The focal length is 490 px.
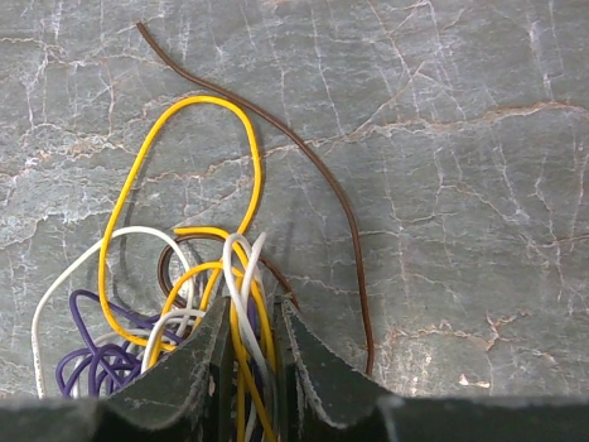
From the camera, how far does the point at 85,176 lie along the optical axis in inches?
6.55

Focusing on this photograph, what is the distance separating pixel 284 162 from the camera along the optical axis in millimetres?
161

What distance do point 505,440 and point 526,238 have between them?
0.13 meters

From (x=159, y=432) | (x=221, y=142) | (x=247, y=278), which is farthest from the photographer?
(x=221, y=142)

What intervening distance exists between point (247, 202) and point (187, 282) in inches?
1.29

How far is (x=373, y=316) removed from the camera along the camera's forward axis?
0.16 meters

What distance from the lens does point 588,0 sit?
0.513 feet

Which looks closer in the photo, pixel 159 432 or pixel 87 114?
pixel 159 432

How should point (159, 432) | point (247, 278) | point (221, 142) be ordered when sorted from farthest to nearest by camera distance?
point (221, 142), point (247, 278), point (159, 432)

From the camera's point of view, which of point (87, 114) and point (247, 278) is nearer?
point (247, 278)

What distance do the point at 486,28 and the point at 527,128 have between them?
0.03 meters

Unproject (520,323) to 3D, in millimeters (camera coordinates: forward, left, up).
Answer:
(153, -68, -31)

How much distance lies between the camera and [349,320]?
157mm

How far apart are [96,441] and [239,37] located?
15.3 cm

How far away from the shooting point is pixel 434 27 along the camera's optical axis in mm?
160

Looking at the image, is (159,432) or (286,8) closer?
(159,432)

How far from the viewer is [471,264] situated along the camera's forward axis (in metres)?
0.15

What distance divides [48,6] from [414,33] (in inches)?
4.92

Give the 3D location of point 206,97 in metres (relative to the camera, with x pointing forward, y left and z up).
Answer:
(0.164, 0.029, 0.041)

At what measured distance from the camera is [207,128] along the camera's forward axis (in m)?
0.16

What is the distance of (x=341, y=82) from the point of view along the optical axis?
16.1 centimetres

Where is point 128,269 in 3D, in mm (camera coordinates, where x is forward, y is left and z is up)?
(163, 57, -17)

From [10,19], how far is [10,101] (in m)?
0.03
